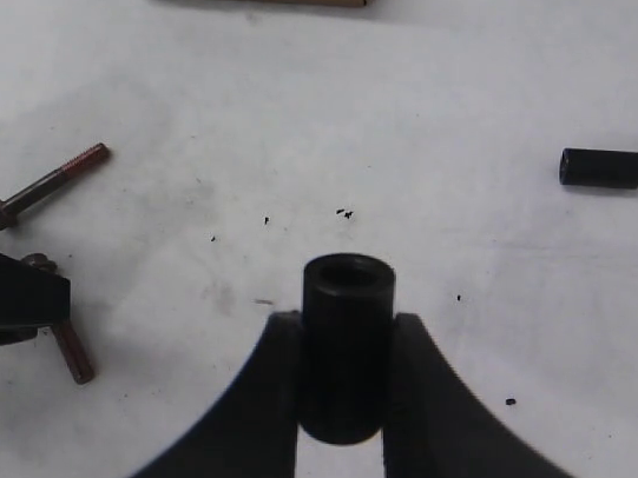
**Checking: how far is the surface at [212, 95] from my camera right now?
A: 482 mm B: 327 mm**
B

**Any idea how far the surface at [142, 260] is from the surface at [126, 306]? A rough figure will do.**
24 mm

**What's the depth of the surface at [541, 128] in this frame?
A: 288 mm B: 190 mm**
A

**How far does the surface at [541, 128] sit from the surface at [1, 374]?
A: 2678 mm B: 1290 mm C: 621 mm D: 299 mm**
D

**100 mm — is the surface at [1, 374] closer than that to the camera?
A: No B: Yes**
A

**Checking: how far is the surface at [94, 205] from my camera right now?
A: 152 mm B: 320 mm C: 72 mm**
B

